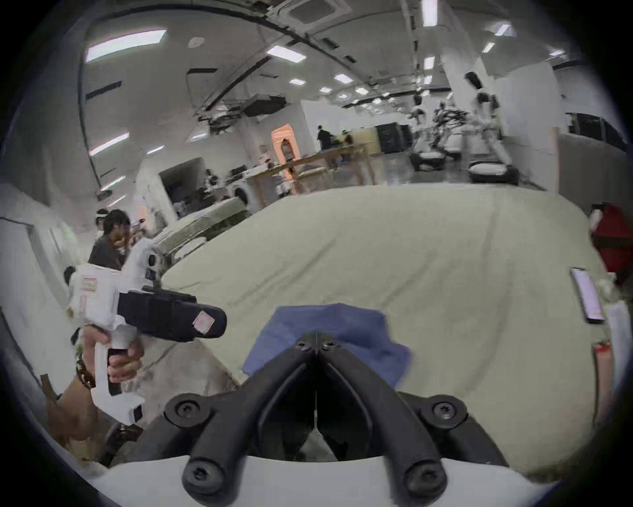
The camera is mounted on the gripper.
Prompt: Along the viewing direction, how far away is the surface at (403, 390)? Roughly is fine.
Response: Looks like 0.18 meters.

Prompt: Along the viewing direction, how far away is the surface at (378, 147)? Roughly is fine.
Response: Looks like 6.67 meters.

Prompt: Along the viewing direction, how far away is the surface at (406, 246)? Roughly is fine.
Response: Looks like 0.44 meters.

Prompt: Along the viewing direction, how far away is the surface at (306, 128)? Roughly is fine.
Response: Looks like 6.01 meters.

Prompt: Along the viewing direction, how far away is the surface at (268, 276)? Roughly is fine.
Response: Looks like 0.50 meters.

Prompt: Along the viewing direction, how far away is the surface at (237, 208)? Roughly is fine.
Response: Looks like 2.09 meters.

